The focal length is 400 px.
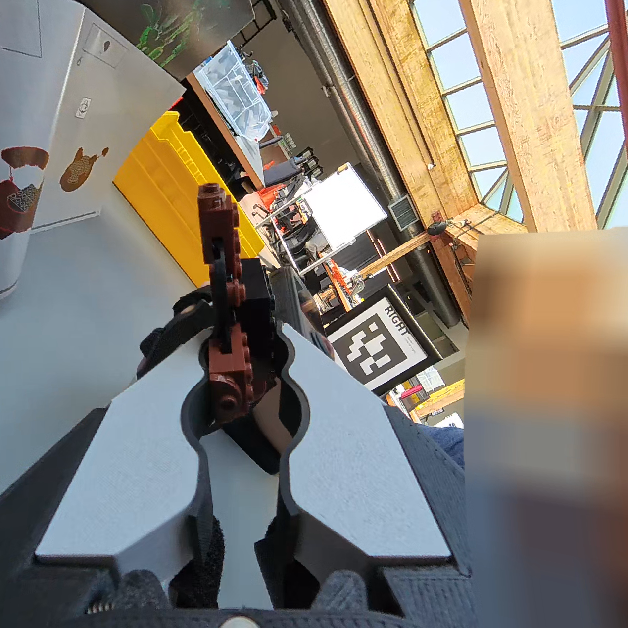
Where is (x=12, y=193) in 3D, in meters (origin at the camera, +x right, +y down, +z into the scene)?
(-0.189, -0.074, 0.233)

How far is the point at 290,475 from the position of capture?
0.242 feet

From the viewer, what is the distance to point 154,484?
0.068 meters

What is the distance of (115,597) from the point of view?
0.175ft

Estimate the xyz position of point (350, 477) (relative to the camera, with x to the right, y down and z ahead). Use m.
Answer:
(0.007, 0.032, 0.075)

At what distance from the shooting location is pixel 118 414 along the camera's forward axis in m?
0.084

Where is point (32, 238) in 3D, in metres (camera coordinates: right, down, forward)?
(-0.255, -0.067, 0.336)

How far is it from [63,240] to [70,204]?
0.120 feet

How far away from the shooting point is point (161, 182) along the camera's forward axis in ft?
1.858

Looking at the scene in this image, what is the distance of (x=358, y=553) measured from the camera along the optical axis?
61 millimetres

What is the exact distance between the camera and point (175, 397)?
0.092 m

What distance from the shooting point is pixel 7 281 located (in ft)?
0.821

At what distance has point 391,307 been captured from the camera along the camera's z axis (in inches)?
44.75
